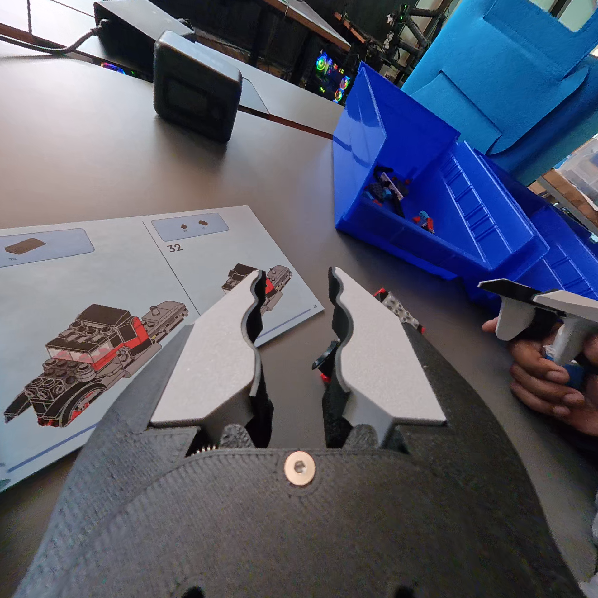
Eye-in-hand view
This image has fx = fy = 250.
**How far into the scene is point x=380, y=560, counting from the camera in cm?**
4.0 cm

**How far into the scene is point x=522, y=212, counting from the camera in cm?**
30.8 cm

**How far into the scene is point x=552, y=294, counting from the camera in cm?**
19.5 cm

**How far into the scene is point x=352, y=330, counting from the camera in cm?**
9.1 cm

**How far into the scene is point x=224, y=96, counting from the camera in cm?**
24.2 cm

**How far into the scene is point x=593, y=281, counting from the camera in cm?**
38.7 cm

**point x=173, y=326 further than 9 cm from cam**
Yes

